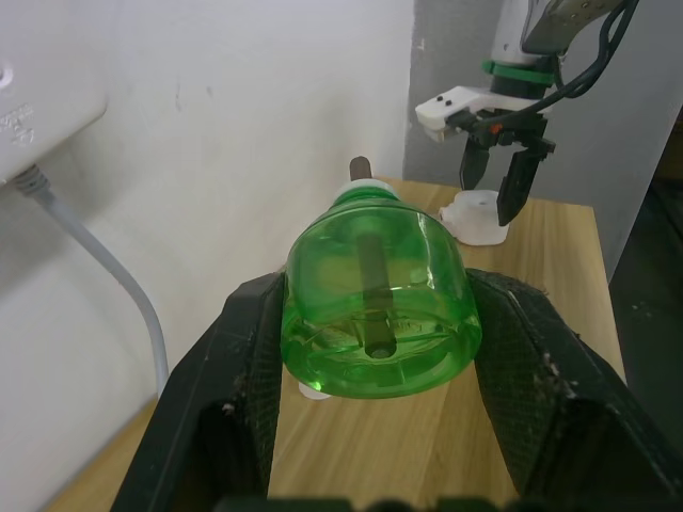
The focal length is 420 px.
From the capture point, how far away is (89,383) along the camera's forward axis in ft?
0.762

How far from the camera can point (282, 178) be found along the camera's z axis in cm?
37.6

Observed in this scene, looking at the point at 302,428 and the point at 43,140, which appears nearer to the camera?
the point at 43,140

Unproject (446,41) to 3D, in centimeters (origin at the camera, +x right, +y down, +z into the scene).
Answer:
(14.6, -30.2, 58.0)

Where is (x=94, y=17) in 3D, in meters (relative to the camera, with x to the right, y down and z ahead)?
(-0.114, -0.110, 0.190)

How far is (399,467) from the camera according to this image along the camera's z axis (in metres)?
0.244

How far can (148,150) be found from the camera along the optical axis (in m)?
0.236

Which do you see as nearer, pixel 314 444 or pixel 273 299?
pixel 273 299

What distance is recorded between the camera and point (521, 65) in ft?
1.083

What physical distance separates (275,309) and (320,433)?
0.203m

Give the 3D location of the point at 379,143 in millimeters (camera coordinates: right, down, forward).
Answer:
(53, -159, 587)

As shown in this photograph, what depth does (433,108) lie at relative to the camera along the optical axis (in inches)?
13.50

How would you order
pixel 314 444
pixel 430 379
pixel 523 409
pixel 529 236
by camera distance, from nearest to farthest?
pixel 523 409
pixel 430 379
pixel 314 444
pixel 529 236

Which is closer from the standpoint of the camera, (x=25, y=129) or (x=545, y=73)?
(x=25, y=129)

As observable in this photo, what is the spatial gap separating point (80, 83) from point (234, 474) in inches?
6.52

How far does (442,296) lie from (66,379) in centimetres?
22.1

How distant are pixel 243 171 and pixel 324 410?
18.5cm

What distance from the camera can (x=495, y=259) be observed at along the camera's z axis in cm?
41.5

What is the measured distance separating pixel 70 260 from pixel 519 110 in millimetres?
328

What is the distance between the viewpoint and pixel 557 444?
6.2cm

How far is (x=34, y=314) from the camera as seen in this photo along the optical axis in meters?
0.191

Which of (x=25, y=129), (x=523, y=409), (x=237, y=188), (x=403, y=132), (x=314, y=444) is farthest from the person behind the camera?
(x=403, y=132)

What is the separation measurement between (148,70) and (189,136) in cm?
4.6
